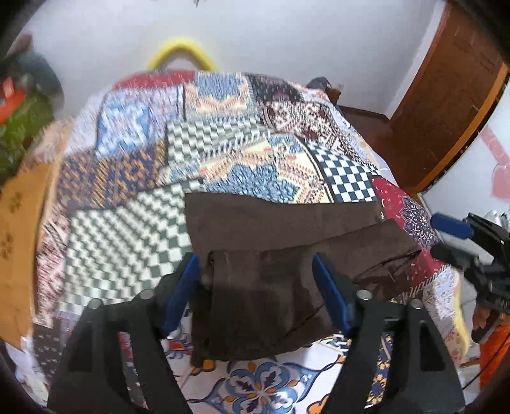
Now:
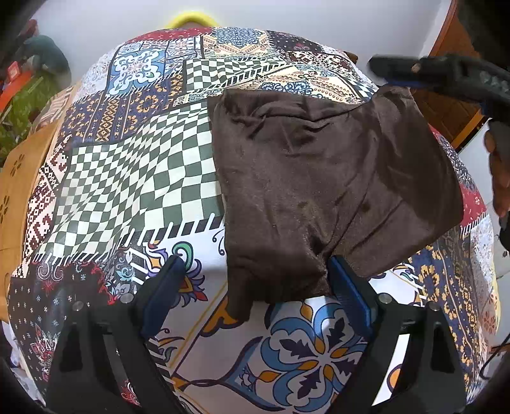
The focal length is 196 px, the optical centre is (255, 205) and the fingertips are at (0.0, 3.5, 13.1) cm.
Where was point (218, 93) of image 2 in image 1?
[196, 173]
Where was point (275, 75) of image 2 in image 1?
[247, 151]
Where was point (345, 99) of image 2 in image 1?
[307, 183]
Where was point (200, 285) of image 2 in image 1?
[189, 346]
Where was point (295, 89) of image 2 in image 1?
[262, 175]
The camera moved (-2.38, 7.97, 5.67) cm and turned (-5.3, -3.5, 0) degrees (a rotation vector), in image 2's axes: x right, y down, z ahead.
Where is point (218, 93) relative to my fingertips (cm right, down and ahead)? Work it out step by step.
In image 1: (196, 173)
Lens distortion: too large to triangulate
Estimated depth ~ 24.1 cm
Right of the camera ~ -5.3 cm
Down from the camera ~ -15.9 cm
From the fingertips = (right, down, depth) - fingertips = (-5.3, -15.9, 24.1) - (0.0, 3.5, 13.1) = (-5.3, -19.4, 11.0) cm
Between the fingers? no
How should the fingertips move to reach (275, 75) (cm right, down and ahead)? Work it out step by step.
In image 1: (247, 151)
Lens distortion: too large to triangulate
Estimated depth ~ 24.8 cm
Right of the camera ~ 2.9 cm
Down from the camera ~ -19.7 cm
From the fingertips = (right, down, depth) - fingertips = (2.9, -19.7, 24.8) - (0.0, 3.5, 13.1) = (2.9, -23.2, 11.7) cm
Between the fingers? no
